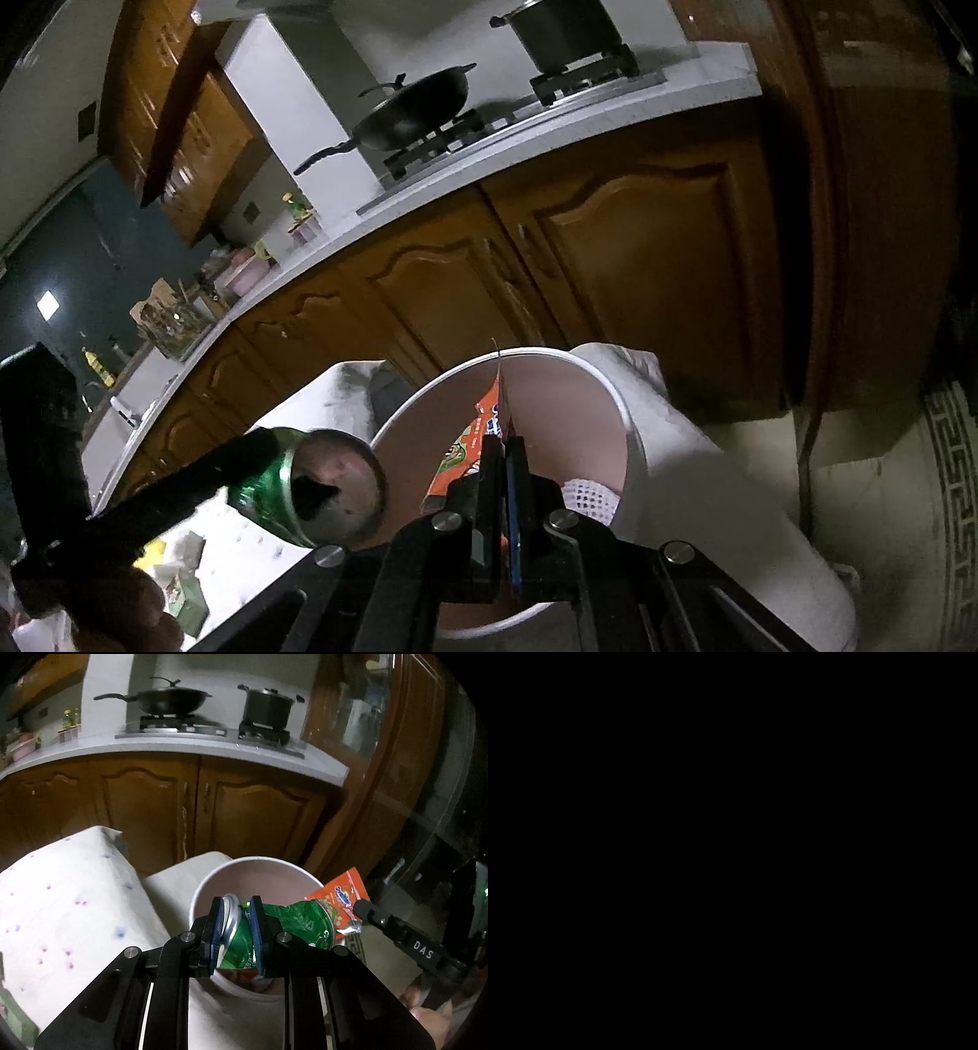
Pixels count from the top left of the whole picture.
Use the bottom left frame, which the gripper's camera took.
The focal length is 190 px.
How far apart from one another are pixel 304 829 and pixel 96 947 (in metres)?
0.712

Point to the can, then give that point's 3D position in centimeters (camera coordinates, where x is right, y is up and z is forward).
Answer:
(292, 922), at (4.1, -5.0, 12.5)

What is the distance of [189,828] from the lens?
0.698 m

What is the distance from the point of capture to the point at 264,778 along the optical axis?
22.34 inches

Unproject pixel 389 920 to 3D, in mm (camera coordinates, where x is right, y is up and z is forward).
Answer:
(144, -62, 122)

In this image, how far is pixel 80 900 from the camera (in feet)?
0.609

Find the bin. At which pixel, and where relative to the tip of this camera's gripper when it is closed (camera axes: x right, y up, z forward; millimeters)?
(213,875), offset (-29, 5, 114)

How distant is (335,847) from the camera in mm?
608

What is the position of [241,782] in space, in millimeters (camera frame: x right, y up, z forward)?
(18, 233, 578)

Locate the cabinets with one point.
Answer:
[152, 812]

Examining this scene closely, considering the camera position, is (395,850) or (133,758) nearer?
(133,758)

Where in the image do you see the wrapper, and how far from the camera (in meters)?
[341, 898], 0.170 meters

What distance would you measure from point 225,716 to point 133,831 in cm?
79.0

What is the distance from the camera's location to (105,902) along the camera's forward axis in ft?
0.645

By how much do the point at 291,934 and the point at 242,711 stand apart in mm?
1123

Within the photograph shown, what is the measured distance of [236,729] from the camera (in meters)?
0.785

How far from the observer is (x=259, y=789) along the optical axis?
0.592 m

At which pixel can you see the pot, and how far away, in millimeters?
[267, 707], 580 millimeters

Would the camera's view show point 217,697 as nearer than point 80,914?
No

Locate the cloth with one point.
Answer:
(61, 898)

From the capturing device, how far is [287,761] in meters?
0.495

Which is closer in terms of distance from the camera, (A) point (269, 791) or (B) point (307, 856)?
(A) point (269, 791)

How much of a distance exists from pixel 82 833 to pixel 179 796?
38.1cm
